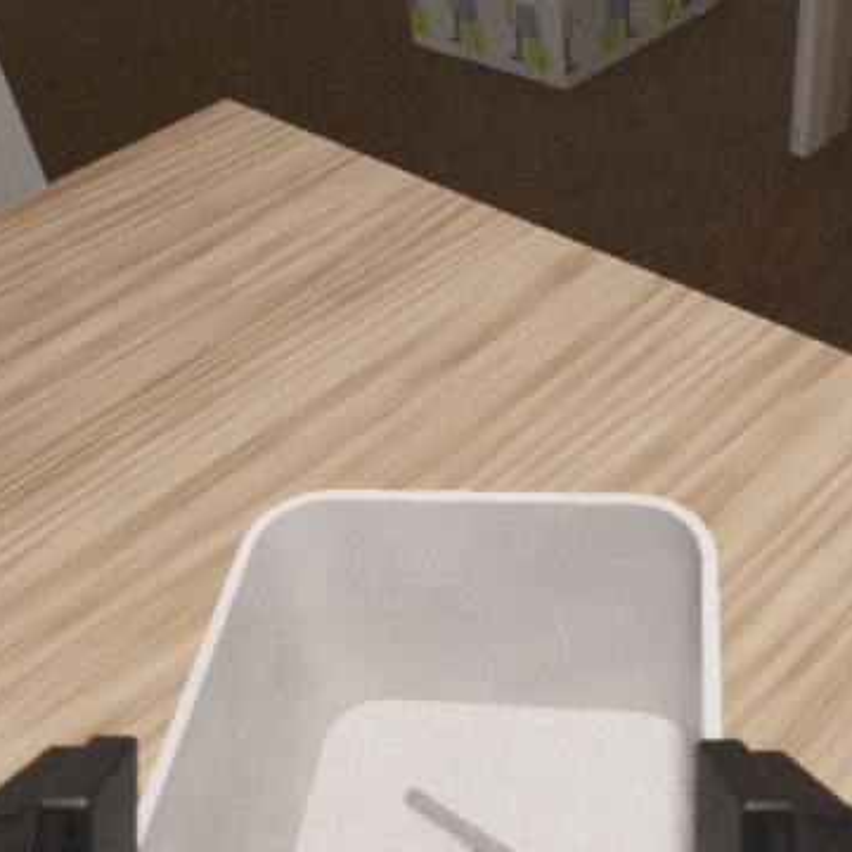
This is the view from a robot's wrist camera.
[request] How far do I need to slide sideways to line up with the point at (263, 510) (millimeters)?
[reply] Left 47 mm.
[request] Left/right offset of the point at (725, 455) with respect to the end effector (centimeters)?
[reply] Right 8.8 cm.
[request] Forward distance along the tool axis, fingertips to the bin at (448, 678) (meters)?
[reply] 0.128 m.
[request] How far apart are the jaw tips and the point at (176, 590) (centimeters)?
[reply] 19.4 cm.
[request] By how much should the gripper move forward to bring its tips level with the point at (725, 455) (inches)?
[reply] 7.6 in.
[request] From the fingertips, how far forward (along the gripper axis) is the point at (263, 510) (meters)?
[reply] 0.202 m.
